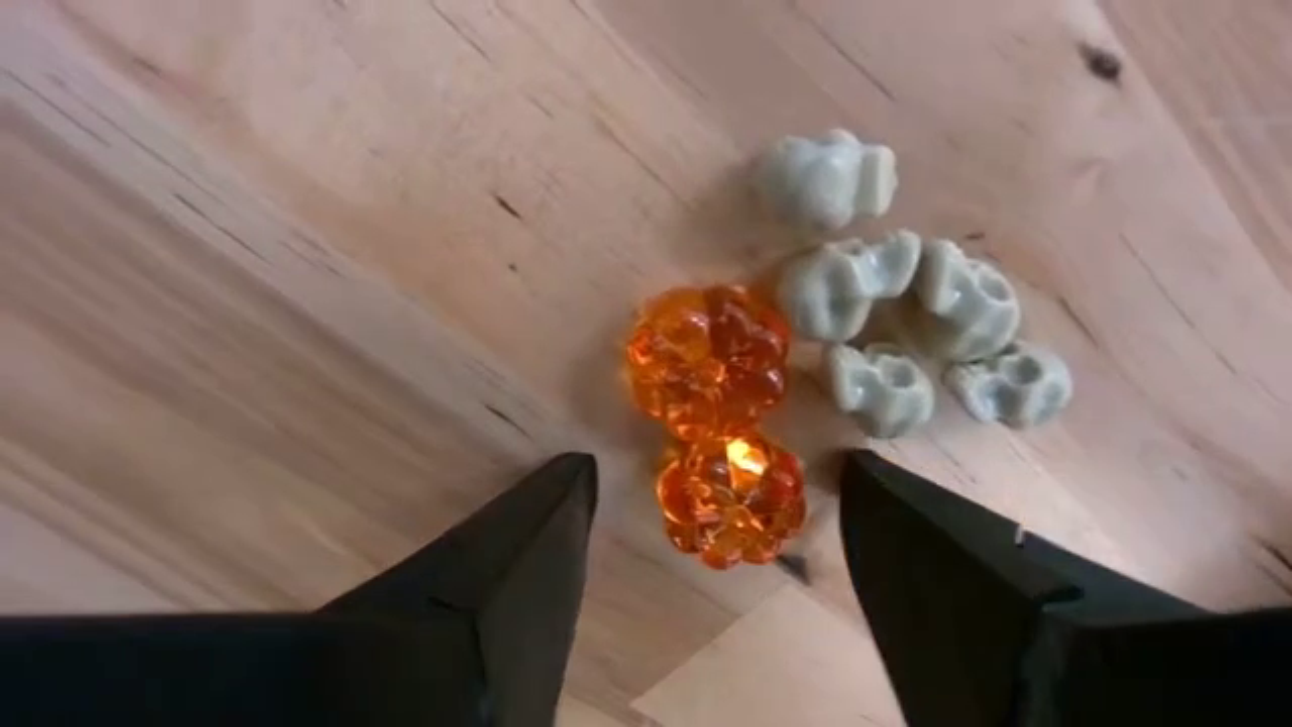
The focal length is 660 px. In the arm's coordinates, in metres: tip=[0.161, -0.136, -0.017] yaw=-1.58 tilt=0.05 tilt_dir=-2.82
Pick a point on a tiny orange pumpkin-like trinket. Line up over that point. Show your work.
Tiny orange pumpkin-like trinket: at (711, 336)
Spot straight below the gripper: (721, 473)
Gap right in the image ≈ -0.003 m
Gap up in the image ≈ 0.029 m
Image right, in the arm's axes = (cos(yaw), sin(yaw)) = (cos(-1.58), sin(-1.58)) = (-0.009, -1.000)
Image up, in the arm's axes = (-sin(yaw), cos(yaw)) = (1.000, -0.009)
Move = gap right × image right + gap up × image up = -0.003 × (-0.009, -1.000) + 0.029 × (1.000, -0.009) = (0.029, 0.003) m
Goal = tip + move = (0.161, -0.136) + (0.029, 0.003) = (0.190, -0.133) m
Length of the move = √(0.029² + 0.003²) = 0.029 m
Lined up to begin with (within 0.02 m)? 0.029 ≥ 0.02, so no
